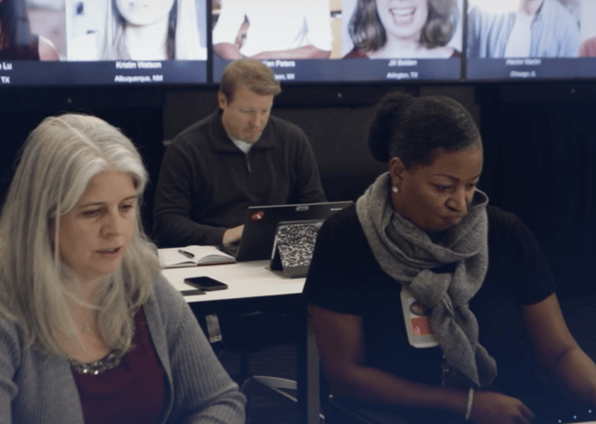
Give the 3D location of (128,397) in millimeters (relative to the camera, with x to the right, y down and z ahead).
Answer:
(-298, 327, 1442)

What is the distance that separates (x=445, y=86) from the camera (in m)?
4.78

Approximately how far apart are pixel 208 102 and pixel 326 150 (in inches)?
29.4

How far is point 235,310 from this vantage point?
2454 millimetres

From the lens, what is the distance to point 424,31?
448 centimetres

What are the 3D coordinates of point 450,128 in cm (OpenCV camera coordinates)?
(32, -18, 173)

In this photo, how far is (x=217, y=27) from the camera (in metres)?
4.15

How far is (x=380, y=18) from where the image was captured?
4397 millimetres

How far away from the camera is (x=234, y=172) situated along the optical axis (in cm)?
338

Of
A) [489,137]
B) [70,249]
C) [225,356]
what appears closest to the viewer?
[70,249]

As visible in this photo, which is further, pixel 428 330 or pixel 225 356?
pixel 225 356

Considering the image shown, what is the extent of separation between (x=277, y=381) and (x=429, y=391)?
5.10ft

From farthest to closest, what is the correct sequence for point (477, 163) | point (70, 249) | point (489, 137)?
point (489, 137) > point (477, 163) > point (70, 249)

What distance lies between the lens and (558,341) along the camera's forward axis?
6.12 feet

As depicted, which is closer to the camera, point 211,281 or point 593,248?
point 211,281

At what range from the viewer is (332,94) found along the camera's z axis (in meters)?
4.55

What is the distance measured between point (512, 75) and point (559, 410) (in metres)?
3.11

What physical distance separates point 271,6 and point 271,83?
1091 mm

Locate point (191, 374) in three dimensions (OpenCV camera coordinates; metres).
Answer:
(-0.20, 0.31, 1.55)

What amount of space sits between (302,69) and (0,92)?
155cm

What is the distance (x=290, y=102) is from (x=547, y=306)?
2854 millimetres

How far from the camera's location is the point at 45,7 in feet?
12.7

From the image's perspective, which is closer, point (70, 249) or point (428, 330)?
point (70, 249)
